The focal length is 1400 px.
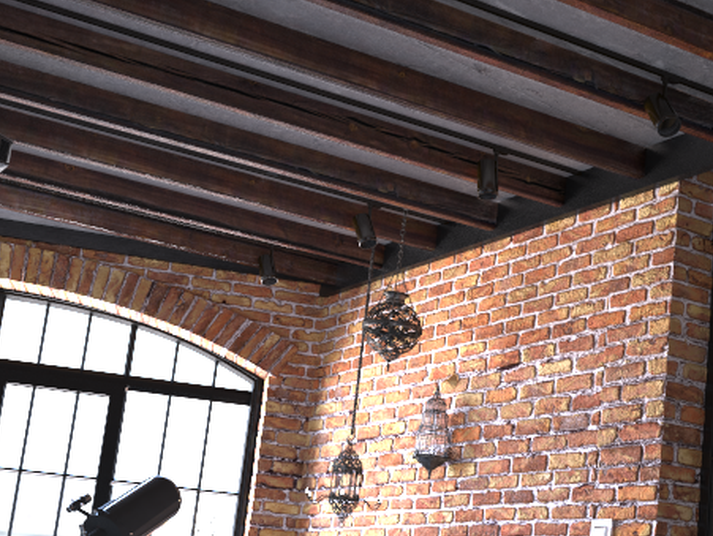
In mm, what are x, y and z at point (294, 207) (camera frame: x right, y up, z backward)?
(-266, 263, -6255)

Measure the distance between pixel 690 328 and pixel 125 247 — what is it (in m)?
3.49

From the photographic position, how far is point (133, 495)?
6475 mm

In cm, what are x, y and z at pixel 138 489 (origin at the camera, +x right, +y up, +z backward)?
(-99, -101, -654)

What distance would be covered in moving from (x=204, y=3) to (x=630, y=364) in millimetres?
1994

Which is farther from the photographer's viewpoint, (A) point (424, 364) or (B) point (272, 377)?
(B) point (272, 377)

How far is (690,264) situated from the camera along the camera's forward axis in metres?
5.05

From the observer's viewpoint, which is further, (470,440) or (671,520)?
(470,440)

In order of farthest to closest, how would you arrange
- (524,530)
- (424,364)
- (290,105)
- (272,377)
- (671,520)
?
(272,377) → (424,364) → (524,530) → (290,105) → (671,520)

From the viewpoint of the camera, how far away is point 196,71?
5.00 m

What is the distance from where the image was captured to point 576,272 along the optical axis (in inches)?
219

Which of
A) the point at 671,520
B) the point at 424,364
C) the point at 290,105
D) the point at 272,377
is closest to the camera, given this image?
the point at 671,520

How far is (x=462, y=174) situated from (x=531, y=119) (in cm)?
52

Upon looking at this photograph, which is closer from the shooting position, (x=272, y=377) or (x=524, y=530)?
(x=524, y=530)

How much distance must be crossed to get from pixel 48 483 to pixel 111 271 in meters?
38.0

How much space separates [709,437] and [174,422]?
1611 inches

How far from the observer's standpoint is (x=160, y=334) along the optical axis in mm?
7753

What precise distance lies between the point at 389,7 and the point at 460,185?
1.88m

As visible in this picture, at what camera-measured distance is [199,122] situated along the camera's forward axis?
554 centimetres

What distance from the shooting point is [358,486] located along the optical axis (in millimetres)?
6319

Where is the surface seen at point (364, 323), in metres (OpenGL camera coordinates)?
(0.04, -0.24, -6.09)

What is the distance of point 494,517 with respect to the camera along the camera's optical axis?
5.71 meters

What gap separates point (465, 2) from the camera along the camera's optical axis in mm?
4218
